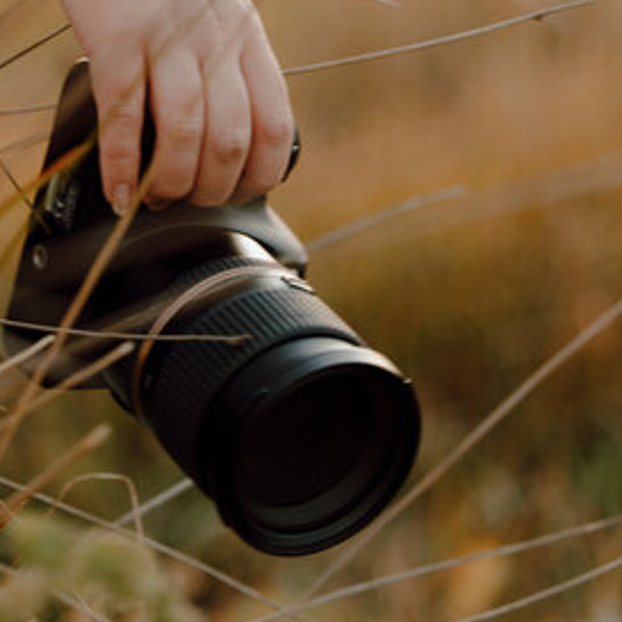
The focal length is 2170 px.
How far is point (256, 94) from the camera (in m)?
0.83
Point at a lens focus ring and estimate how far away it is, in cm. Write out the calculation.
Location: (222, 361)
Edges: (151, 424), (299, 281)
Apparent size = sqrt((299 - 151)**2 + (424 - 281)**2) = 206 px
Physical size ~ 7.8 cm
Depth = focal length * physical size / apparent size = 2170 * 7.8 / 206 = 82.2 cm
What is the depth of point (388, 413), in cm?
84.2
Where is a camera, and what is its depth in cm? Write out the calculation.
Location: (215, 349)
Edges: (42, 181), (379, 509)
Apparent size = sqrt((379 - 42)**2 + (509 - 181)**2) = 470 px
Physical size ~ 18.4 cm
Depth = focal length * physical size / apparent size = 2170 * 18.4 / 470 = 85.0 cm
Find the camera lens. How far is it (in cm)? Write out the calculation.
Location: (279, 408)
Edges: (181, 279), (365, 522)
Apparent size = sqrt((365 - 181)**2 + (522 - 279)**2) = 305 px
Physical size ~ 11.8 cm
Depth = focal length * physical size / apparent size = 2170 * 11.8 / 305 = 84.0 cm
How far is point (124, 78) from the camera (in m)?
0.80
